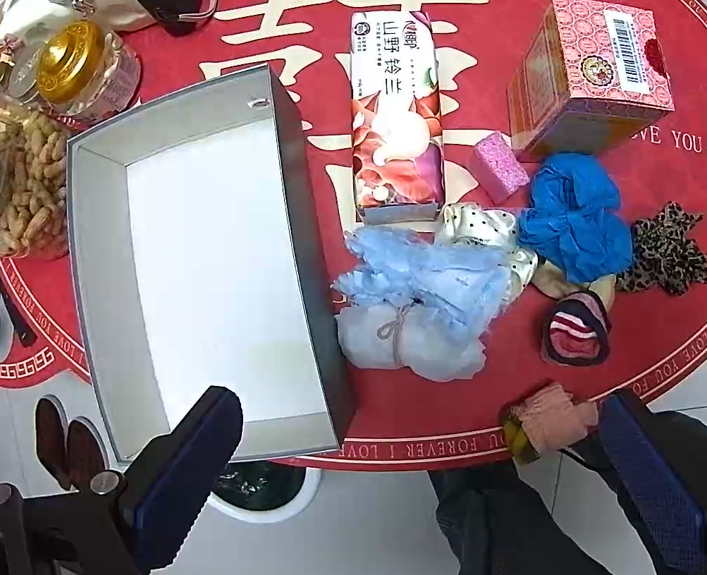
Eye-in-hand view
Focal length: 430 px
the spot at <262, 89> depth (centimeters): 31.8
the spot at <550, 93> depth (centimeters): 24.5
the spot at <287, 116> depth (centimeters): 32.5
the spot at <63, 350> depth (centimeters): 43.4
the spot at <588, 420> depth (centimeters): 31.1
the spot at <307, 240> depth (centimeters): 33.3
